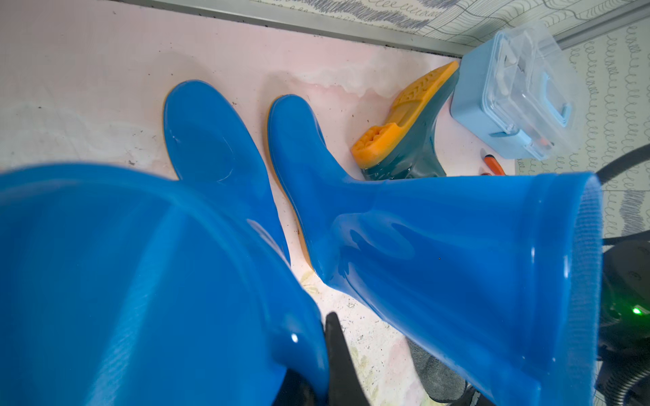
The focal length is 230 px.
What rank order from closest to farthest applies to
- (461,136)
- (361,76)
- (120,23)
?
(120,23), (361,76), (461,136)

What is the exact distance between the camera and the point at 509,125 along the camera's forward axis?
44.4cm

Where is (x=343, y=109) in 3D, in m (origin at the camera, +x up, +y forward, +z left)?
(0.130, 0.360, -0.036)

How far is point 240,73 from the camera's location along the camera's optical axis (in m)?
0.290

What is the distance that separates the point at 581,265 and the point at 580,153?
2.209ft

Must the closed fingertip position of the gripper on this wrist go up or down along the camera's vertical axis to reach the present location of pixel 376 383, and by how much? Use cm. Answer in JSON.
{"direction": "down", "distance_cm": 26.7}

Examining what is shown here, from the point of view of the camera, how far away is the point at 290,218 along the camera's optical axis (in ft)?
1.068

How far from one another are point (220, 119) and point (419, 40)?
0.410 m

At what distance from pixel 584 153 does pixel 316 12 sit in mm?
683

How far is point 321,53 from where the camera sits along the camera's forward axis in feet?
1.116

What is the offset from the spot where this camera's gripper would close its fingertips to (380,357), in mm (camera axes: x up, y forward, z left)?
(-222, 320, -110)

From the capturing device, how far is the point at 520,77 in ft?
1.313

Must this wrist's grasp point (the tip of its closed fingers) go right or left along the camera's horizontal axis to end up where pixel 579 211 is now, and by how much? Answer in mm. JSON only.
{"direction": "right", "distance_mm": 127}

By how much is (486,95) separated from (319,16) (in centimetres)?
32.2

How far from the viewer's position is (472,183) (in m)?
0.147

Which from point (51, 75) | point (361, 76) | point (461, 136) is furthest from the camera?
point (461, 136)

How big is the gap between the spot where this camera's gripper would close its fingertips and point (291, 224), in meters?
0.235

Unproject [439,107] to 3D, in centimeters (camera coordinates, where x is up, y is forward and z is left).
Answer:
(13.4, 36.0, -18.9)

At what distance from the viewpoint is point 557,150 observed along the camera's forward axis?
48.2 cm

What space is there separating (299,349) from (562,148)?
671 mm

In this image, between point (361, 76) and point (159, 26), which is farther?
point (361, 76)

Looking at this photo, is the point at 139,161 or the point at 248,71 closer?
the point at 139,161

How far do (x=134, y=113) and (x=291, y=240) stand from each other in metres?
0.228

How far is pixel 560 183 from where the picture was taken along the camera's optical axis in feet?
0.394

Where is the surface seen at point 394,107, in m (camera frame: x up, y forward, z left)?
(0.145, 0.391, -0.128)

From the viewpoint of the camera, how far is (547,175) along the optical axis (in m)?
0.126

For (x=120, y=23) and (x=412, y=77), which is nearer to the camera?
(x=120, y=23)
